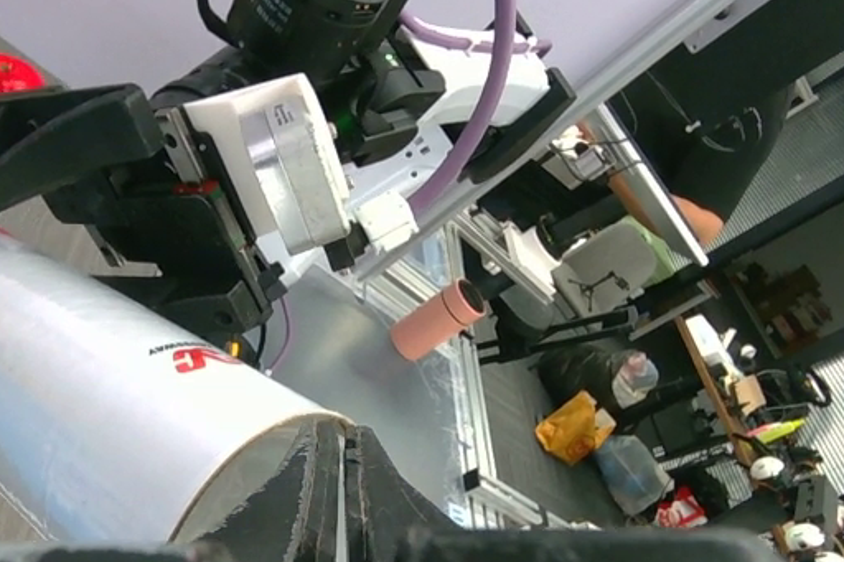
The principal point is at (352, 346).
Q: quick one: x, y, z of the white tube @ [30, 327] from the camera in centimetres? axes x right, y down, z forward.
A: -8.8, -0.5, 17.5
